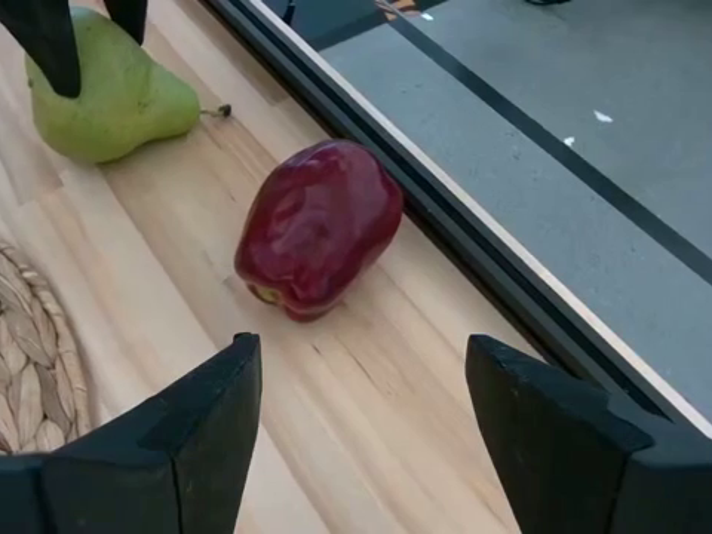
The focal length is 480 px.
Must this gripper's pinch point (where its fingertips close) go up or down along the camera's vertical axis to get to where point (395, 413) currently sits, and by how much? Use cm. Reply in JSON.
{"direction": "down", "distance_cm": 4.9}

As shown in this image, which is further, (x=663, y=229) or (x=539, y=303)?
(x=663, y=229)

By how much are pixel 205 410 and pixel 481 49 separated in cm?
183.3

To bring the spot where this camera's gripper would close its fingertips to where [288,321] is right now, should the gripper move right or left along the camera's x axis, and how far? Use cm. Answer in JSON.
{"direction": "left", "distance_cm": 3.8}

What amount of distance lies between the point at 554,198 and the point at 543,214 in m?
0.071

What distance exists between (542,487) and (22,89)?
382 mm

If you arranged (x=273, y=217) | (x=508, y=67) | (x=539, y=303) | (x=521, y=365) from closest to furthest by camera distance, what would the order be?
(x=521, y=365)
(x=273, y=217)
(x=539, y=303)
(x=508, y=67)

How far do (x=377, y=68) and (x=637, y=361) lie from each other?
1.537 meters

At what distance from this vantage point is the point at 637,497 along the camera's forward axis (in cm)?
6.0

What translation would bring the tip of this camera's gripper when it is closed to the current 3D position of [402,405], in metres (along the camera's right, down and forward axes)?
(0.018, 0.046, 0.118)

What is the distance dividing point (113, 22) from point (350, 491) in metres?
0.268

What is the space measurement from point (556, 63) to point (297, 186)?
1.738 metres

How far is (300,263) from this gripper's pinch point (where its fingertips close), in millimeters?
103

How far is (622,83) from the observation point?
1634mm

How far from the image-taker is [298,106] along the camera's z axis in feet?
1.061

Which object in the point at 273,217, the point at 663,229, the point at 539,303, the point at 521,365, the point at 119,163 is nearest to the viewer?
the point at 521,365

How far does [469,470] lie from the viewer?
21.5 centimetres

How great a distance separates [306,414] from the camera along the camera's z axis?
22.2cm

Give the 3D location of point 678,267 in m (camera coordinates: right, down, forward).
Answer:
(0.830, 0.002, 1.292)

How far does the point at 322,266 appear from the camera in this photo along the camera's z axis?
0.682 feet

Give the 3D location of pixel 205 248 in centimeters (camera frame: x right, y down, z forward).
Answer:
(-8.3, -1.0, 26.2)

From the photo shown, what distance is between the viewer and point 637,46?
173.8cm

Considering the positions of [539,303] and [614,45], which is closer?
[539,303]

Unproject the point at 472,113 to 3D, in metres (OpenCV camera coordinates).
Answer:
(0.357, -0.476, 1.521)

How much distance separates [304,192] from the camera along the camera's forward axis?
21.3 cm

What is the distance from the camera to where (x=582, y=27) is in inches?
69.82

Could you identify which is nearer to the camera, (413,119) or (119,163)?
(119,163)
